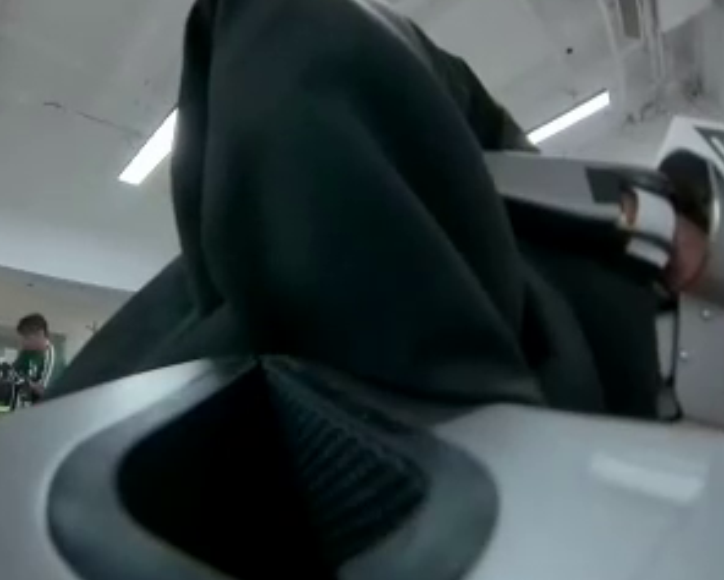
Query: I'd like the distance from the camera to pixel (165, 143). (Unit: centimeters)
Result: 214.9
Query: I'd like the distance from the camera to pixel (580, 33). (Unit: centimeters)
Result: 273.4
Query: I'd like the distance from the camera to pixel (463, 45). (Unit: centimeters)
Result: 269.4
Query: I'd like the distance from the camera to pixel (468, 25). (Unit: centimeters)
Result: 251.5
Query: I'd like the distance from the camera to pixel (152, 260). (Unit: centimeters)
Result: 374.0
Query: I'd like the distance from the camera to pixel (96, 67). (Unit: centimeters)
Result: 212.1
